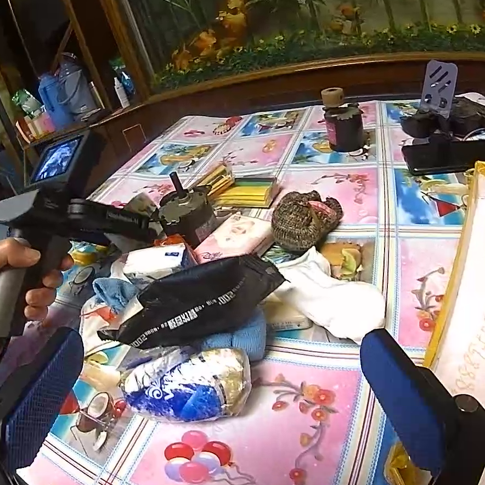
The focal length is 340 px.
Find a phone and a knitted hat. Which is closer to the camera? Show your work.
Phone: at (440, 156), depth ≈ 36.8 cm
Knitted hat: at (303, 220), depth ≈ 29.9 cm
Depths: 29.9 < 36.8
Closer: knitted hat
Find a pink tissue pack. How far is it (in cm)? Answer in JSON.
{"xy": [240, 235], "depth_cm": 33.2}
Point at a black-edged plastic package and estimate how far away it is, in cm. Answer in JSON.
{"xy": [191, 304], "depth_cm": 20.4}
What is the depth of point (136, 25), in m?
1.418
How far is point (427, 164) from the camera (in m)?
0.363
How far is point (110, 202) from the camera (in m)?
0.543
